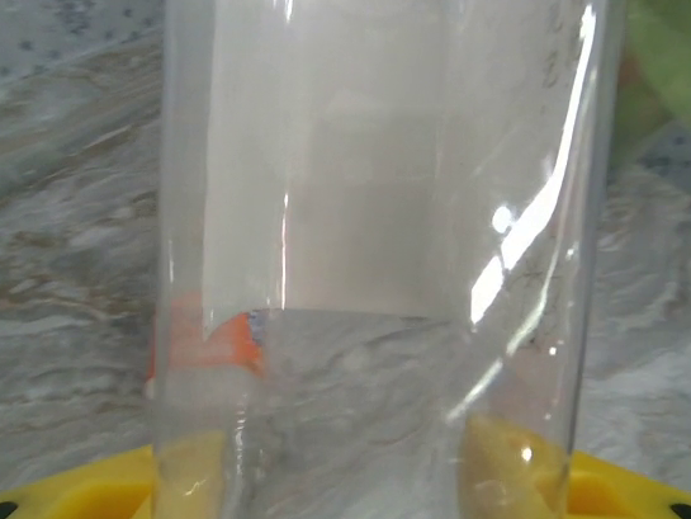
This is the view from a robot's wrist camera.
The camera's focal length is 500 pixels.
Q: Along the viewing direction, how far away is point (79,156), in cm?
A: I'd say 43.0 centimetres.
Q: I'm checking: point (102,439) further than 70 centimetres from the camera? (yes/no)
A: no
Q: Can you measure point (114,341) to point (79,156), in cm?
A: Best guess: 18.7 centimetres.
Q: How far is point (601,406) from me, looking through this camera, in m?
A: About 0.397 metres.
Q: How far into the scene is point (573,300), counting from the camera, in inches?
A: It's roughly 17.4 inches from the lens.
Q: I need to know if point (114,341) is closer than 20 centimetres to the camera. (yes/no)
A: no
